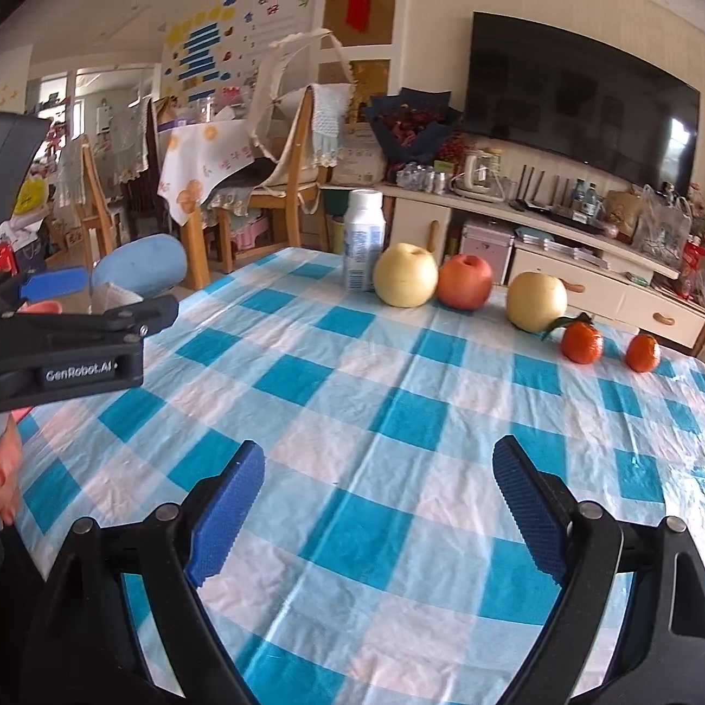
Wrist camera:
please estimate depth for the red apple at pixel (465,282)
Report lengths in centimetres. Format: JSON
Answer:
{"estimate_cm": 40.0}
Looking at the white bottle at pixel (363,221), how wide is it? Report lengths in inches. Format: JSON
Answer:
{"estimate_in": 2.0}
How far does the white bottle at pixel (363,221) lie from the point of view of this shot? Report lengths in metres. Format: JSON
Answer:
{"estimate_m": 0.391}
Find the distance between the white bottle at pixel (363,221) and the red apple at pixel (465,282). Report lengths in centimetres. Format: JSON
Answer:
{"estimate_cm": 14.9}
